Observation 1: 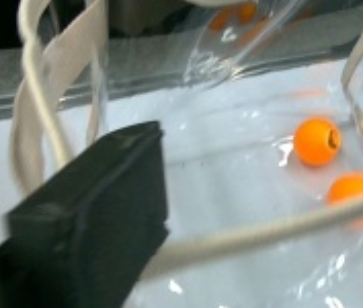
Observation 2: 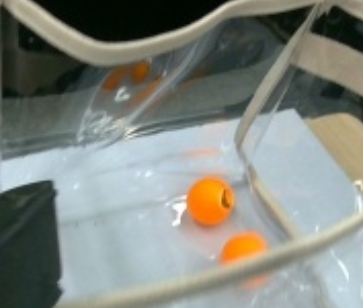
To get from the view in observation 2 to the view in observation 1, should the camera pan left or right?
Left.

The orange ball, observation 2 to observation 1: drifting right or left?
Right.

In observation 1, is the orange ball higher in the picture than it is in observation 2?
Yes.

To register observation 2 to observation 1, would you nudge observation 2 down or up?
Up.

